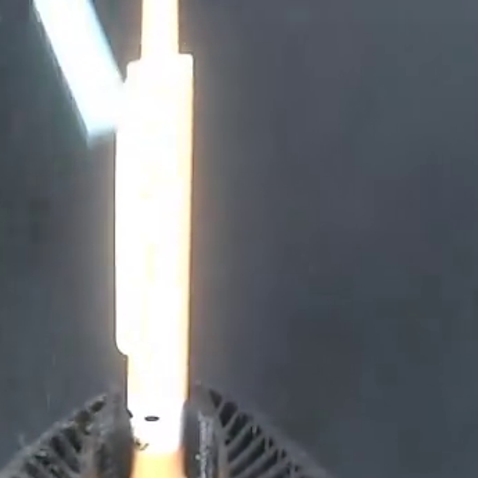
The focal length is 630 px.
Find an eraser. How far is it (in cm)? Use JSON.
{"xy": [79, 56], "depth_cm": 24.1}
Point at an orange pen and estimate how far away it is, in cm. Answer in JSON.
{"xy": [155, 208], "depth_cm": 12.8}
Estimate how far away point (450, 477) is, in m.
0.260
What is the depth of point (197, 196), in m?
0.247
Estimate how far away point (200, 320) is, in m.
0.241
